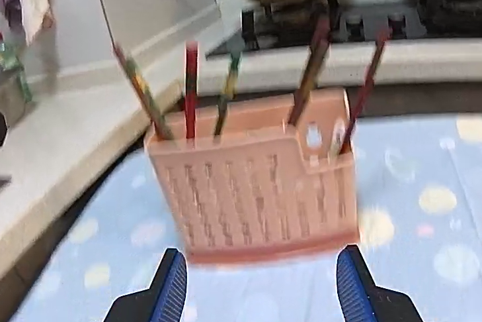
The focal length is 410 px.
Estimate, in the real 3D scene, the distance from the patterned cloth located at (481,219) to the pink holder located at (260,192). Looks like 24.0 cm.
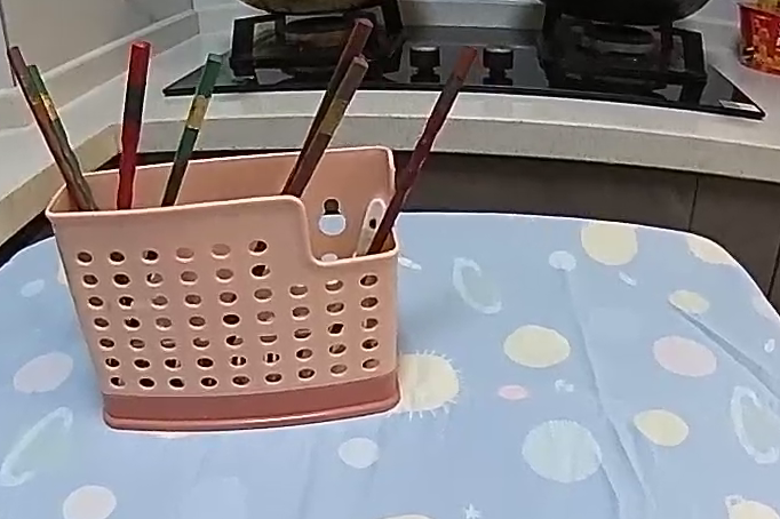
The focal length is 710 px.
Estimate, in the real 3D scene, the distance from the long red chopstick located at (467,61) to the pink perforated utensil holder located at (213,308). Looks like 19.5 cm.
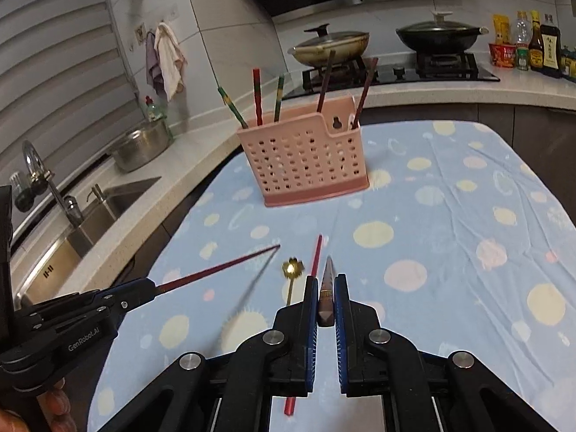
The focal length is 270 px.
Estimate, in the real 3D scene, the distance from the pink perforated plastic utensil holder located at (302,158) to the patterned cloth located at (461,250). Looks like 26.1 cm.
